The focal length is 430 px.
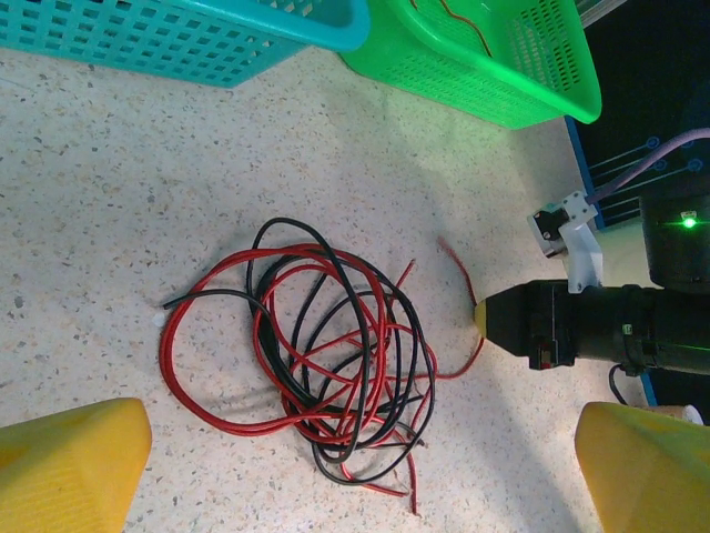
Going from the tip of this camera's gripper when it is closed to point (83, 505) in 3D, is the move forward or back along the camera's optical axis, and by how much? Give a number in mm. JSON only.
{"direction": "back", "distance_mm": 20}

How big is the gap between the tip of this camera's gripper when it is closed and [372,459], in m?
0.231

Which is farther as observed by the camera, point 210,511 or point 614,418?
point 210,511

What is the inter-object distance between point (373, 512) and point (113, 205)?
0.254 m

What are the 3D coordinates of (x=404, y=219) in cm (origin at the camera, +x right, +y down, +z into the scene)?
(4.4, -4.2, 38.7)

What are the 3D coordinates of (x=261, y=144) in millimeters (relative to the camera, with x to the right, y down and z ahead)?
(-68, -87, 311)

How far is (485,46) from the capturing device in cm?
56.1

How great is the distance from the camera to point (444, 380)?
0.366 metres

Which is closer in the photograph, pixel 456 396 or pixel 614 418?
pixel 614 418

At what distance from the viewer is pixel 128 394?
22.0 centimetres

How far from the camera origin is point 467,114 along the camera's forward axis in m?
0.505

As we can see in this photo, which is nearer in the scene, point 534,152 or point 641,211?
point 641,211

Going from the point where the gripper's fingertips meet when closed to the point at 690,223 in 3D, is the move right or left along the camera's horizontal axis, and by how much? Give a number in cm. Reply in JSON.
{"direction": "right", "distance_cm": 19.1}

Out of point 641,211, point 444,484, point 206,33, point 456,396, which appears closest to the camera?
point 206,33

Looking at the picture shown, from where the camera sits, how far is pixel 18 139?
0.218 meters

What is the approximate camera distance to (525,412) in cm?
42.4

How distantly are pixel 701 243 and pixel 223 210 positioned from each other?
0.287 metres

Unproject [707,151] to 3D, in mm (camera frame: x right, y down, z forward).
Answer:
(499, -162, 605)

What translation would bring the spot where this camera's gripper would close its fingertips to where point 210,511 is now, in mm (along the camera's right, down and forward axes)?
(-79, 97, 136)

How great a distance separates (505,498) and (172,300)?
0.326 m

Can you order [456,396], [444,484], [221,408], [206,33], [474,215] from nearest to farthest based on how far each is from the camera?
[206,33] < [221,408] < [444,484] < [456,396] < [474,215]

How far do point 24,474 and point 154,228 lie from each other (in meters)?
0.206

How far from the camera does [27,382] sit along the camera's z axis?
19.6 centimetres

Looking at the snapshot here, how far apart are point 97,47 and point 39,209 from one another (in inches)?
3.57

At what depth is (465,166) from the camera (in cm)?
47.2

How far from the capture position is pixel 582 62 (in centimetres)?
52.9

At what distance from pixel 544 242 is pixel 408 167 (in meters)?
0.141
